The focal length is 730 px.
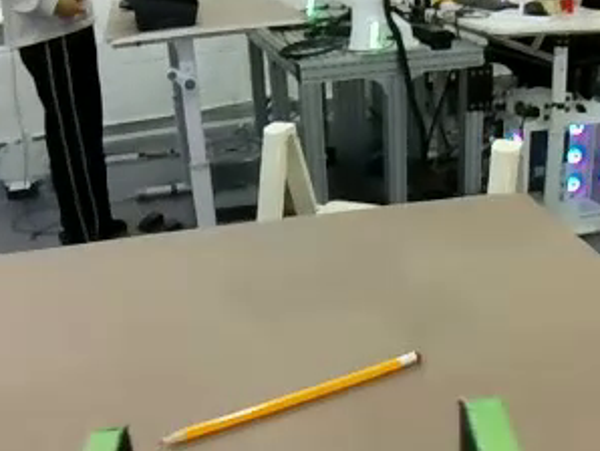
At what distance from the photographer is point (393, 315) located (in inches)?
21.59

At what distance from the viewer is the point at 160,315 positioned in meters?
0.566

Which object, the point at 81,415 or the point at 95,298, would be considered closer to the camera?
the point at 81,415

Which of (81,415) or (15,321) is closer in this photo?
(81,415)

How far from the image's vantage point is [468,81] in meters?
2.307

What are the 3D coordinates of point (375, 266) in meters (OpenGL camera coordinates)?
(0.065, -0.035, -0.623)

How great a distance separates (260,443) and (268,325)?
135 mm

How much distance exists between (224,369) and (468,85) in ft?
6.537

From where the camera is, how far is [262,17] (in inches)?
85.80

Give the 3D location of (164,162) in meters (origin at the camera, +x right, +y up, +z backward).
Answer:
(-0.671, 0.315, -3.560)

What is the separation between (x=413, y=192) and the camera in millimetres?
2592

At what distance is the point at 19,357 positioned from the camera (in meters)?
0.513

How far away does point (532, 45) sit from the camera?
239.1 cm

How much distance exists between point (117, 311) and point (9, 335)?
91 mm

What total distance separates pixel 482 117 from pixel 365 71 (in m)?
0.472

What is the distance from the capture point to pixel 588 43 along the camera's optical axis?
2683 mm

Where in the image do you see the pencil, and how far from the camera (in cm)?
(288,399), 45.0 cm

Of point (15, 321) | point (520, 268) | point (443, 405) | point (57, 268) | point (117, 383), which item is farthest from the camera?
point (57, 268)
